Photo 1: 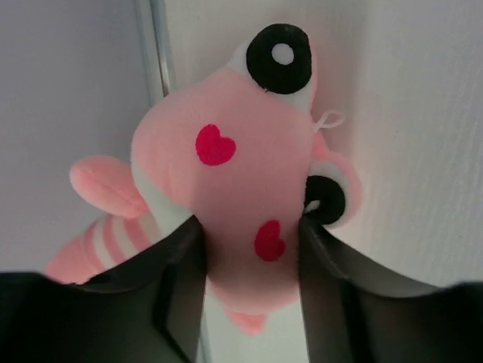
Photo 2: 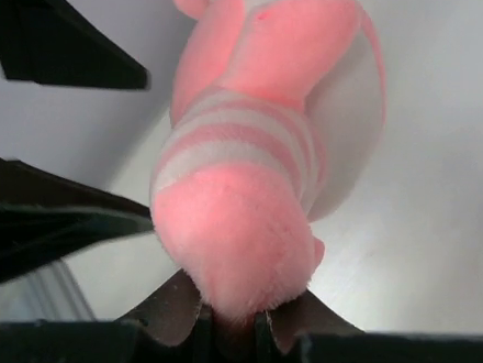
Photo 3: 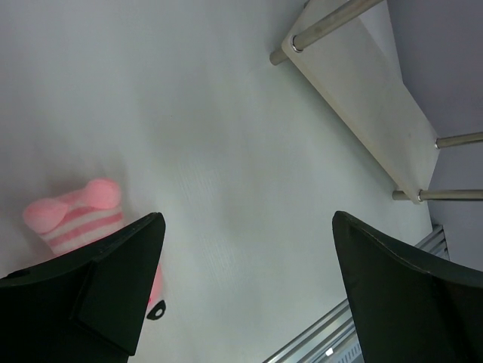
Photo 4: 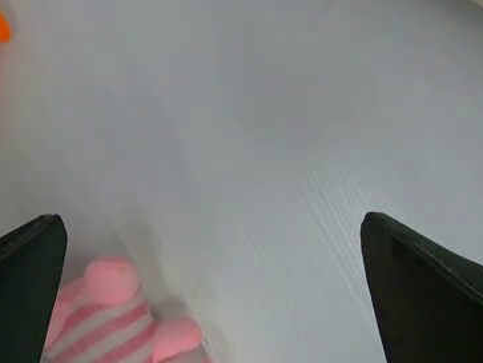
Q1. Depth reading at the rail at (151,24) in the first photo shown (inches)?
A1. 8.3 inches

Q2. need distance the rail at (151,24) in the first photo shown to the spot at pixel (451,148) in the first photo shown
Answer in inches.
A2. 7.5 inches

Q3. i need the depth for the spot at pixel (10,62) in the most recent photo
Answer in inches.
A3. 17.7 inches

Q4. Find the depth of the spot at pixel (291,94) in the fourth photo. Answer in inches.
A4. 19.5 inches

